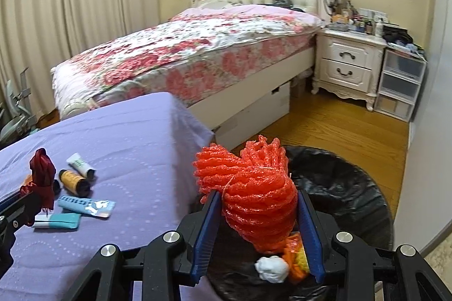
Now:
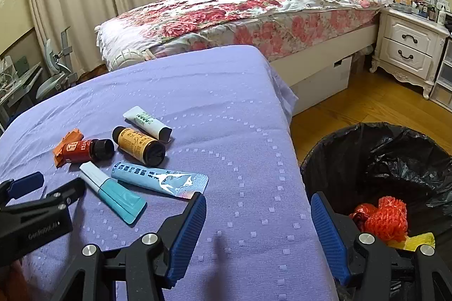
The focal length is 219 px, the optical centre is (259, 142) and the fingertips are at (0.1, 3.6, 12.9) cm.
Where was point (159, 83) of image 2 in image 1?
[93, 132]
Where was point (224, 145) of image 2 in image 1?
[127, 179]
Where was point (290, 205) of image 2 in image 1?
[160, 218]
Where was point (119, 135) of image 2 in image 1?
[61, 176]
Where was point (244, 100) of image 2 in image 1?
[146, 144]
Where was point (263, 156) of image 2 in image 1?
[148, 185]
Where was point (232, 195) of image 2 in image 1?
[126, 213]
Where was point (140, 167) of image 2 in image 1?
[75, 198]
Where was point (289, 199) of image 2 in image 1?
[160, 214]
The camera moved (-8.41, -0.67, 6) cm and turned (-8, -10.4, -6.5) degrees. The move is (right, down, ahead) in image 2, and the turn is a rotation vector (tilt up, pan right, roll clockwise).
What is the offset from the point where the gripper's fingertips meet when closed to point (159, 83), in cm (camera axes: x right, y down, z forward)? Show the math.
Match in image 1: (93, 132)
Lens distortion: too large to triangulate
Estimated depth ≈ 28.5 cm
Right of the camera ≈ -14.4 cm
Down from the camera ≈ -8.5 cm
Offset = (right, down, depth) - fingertips = (-14.4, -8.5, 28.5) - (0.1, 3.6, 12.9) = (-14.5, -12.1, 15.6) cm
Between the fingers? no
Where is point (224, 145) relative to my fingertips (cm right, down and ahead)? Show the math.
Match in image 1: (127, 179)
Lens distortion: too large to triangulate
Estimated depth ≈ 18.4 cm
Right of the camera = (x - centre x) × depth / focal length = (224 - 259) × 18.4 / 219 = -2.9 cm
Down from the camera = (y - centre y) × depth / focal length = (145 - 142) × 18.4 / 219 = 0.3 cm
Offset = (right, down, depth) - fingertips = (-2.9, 0.3, 18.4) - (0.1, 3.6, 12.9) = (-3.0, -3.3, 5.5) cm
Between the fingers? no
